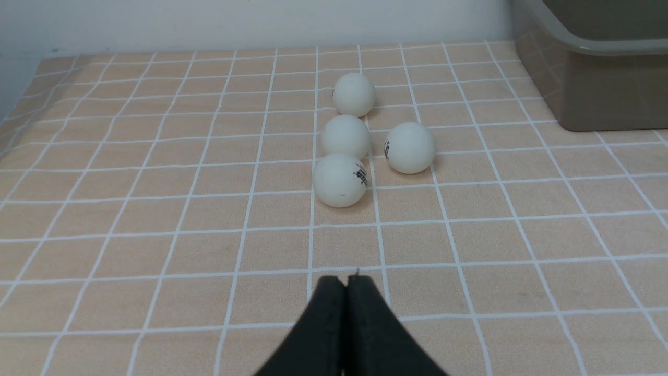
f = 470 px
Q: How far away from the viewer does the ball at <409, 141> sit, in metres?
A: Its depth is about 0.354 m.
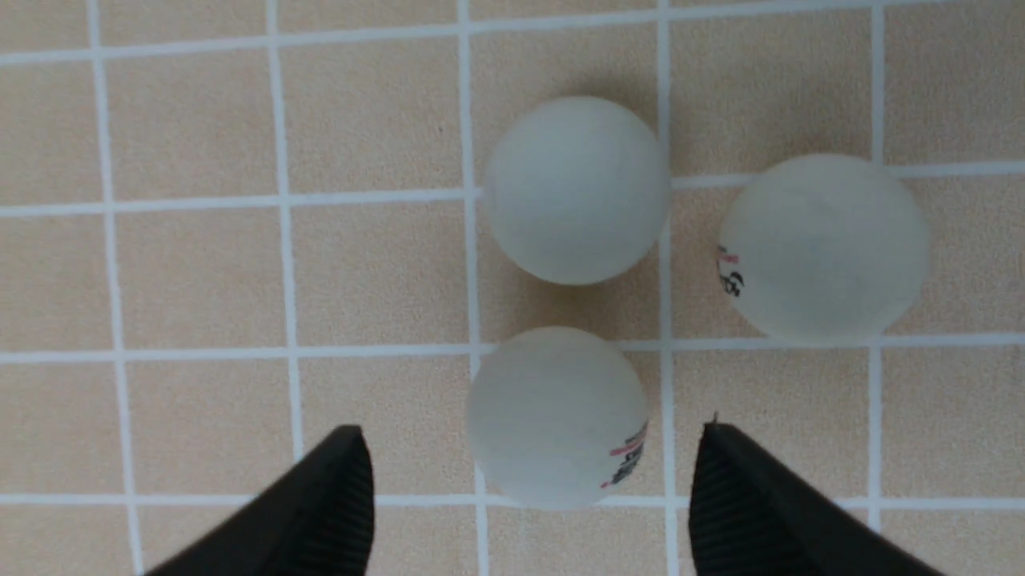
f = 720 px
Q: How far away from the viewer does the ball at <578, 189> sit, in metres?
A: Its depth is about 0.143 m.
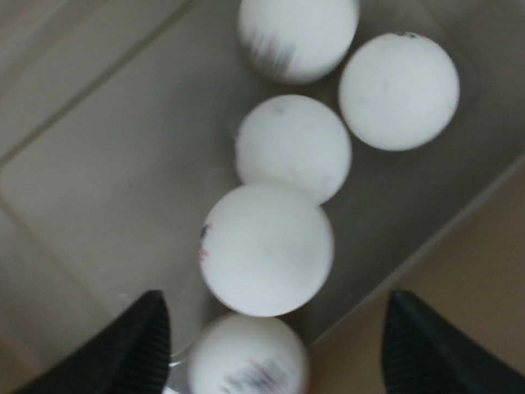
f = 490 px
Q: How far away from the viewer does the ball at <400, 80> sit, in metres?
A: Its depth is about 0.162 m.
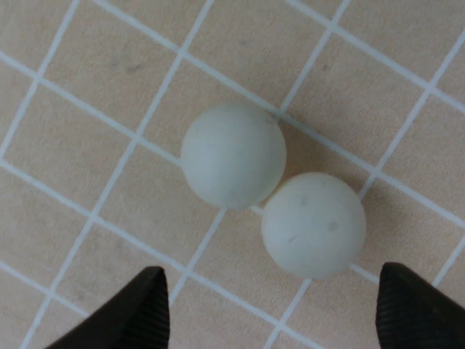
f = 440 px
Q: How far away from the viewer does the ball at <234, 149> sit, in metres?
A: Its depth is about 0.151 m.
